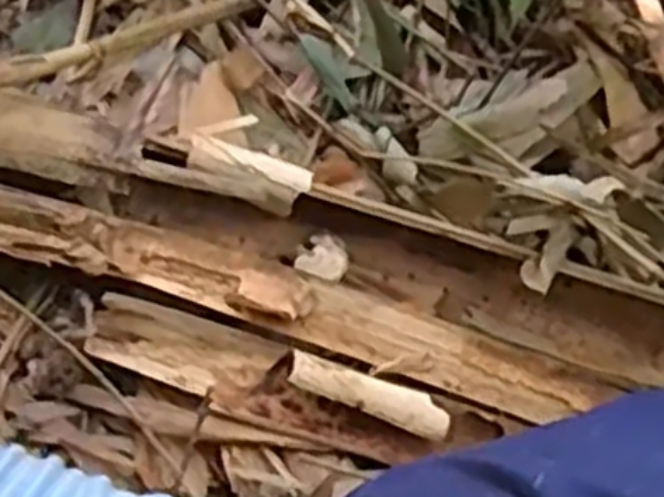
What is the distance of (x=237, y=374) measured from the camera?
2.230 ft

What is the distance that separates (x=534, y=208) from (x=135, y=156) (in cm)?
26.9

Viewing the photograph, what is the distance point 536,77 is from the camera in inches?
32.52

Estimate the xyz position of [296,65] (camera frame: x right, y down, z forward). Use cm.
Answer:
(-2.7, -13.9, 80.7)

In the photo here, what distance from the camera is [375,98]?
80.5 cm

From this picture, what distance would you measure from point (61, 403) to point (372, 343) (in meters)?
0.20

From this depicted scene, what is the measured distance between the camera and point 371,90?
80.3 centimetres

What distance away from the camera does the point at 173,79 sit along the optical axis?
0.78m

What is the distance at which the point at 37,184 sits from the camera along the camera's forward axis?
69.3 centimetres

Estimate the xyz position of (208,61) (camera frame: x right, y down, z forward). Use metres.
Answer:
(-0.093, -0.141, 0.792)

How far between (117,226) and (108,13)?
0.21 m

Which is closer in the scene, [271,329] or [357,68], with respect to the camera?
[271,329]

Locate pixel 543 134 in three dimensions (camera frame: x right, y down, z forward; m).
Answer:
(0.159, -0.086, 0.805)

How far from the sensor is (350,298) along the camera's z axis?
70.1cm

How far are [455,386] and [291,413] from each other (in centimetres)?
11.2

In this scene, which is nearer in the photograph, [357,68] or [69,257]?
[69,257]

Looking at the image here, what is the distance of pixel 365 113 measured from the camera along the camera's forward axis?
78.0 cm

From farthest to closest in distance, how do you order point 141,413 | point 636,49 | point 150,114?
1. point 636,49
2. point 150,114
3. point 141,413

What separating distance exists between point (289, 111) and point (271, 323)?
0.19 metres

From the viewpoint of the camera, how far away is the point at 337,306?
69.2cm

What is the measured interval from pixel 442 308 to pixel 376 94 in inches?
6.73

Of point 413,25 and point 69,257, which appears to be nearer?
point 69,257

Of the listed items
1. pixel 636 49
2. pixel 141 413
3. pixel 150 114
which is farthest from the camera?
pixel 636 49
